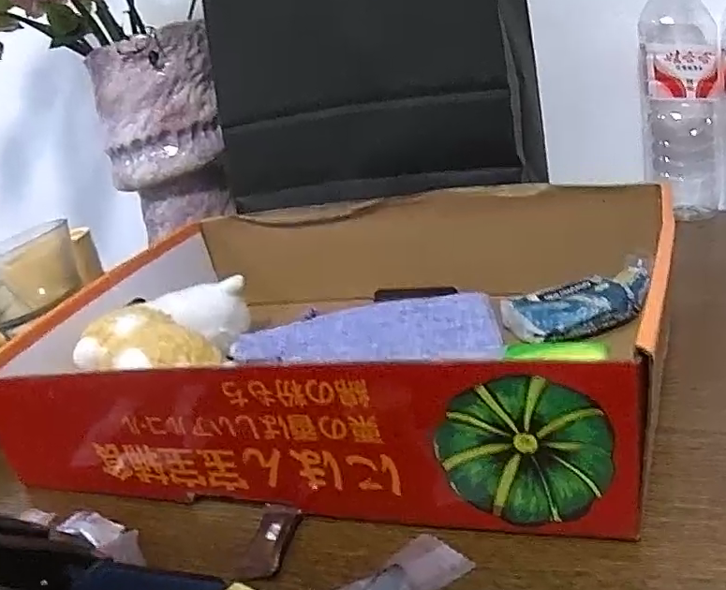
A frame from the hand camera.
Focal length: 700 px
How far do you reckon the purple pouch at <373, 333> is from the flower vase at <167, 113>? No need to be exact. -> Approx. 36 cm
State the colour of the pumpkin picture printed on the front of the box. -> Green with yellowish stripes
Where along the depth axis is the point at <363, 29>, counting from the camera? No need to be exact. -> Approx. 52 cm
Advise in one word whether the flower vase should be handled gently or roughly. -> Gently
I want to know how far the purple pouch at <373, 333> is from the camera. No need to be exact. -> Approx. 38 cm
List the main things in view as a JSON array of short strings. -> ["open cardboard box", "plush toy", "purple fabric item", "blue packet", "bright green item", "plastic bottle", "vase with flowers", "black upright object", "clear container", "plastic wrappers", "wooden table"]
